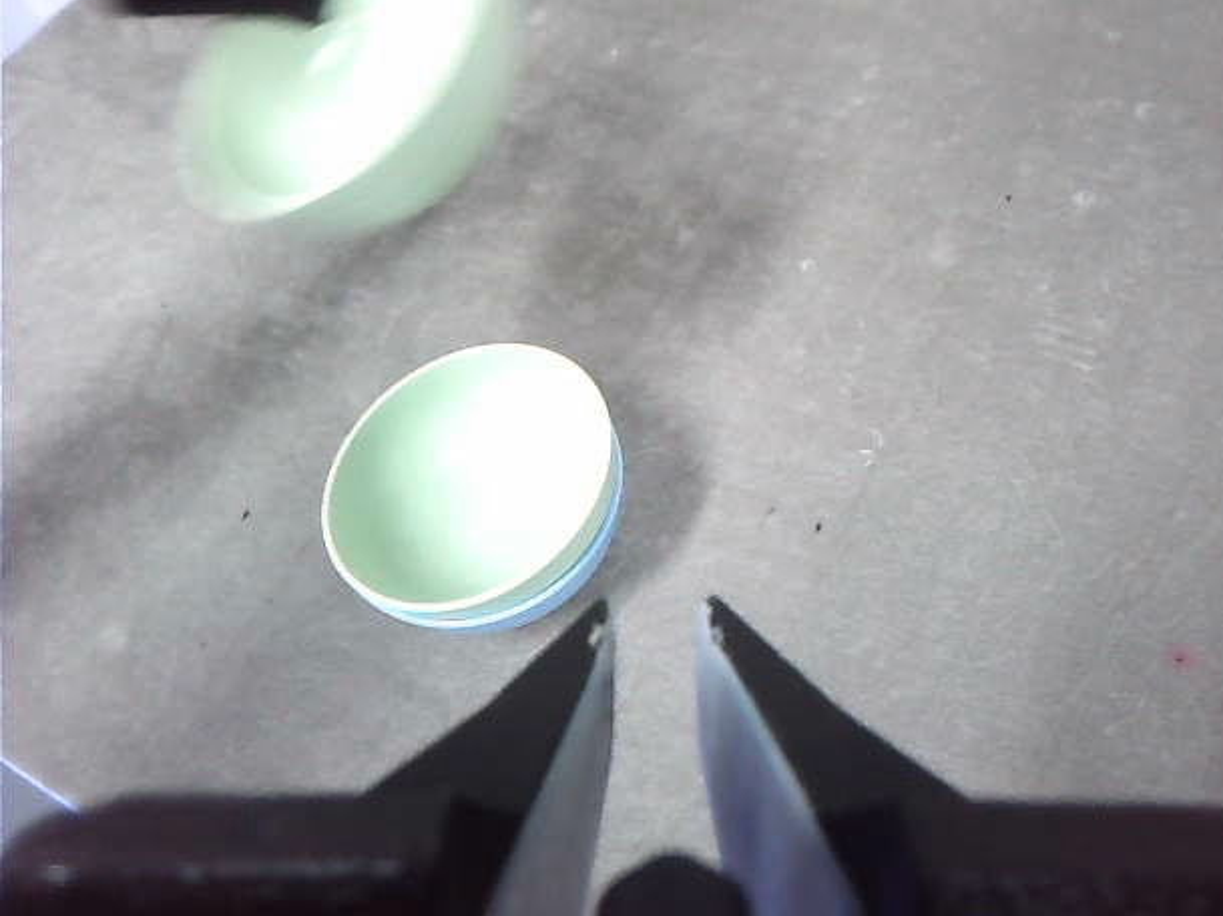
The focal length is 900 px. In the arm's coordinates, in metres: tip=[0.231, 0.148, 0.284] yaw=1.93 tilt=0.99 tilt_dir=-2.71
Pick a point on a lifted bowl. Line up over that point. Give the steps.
Lifted bowl: at (342, 101)
Where the gripper would land: (724, 912)
Offset right in the image ≈ -0.161 m
Offset up in the image ≈ 0.319 m
Image right, in the arm's axes = (cos(yaw), sin(yaw)) = (cos(1.93), sin(1.93)) = (-0.352, 0.936)
Image up, in the arm's axes = (-sin(yaw), cos(yaw)) = (-0.936, -0.352)
Move = offset right × image right + offset up × image up = -0.161 × (-0.352, 0.936) + 0.319 × (-0.936, -0.352) = (-0.242, -0.263) m
New position = tip + move = (0.231, 0.148) + (-0.242, -0.263) = (-0.011, -0.115) m
Distance to move = √((-0.242)² + (-0.263)²) = 0.357 m
Already lined up (within 0.02 m)? 0.357 ≥ 0.02, so no
